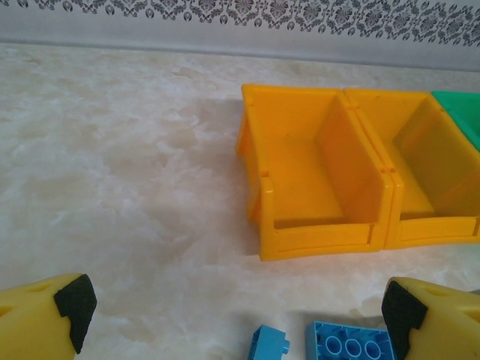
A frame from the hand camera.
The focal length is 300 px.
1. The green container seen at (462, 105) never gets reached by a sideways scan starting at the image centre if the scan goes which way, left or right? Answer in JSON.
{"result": "left"}
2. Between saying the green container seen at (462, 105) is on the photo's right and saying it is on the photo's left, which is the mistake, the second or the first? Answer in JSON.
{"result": "the second"}
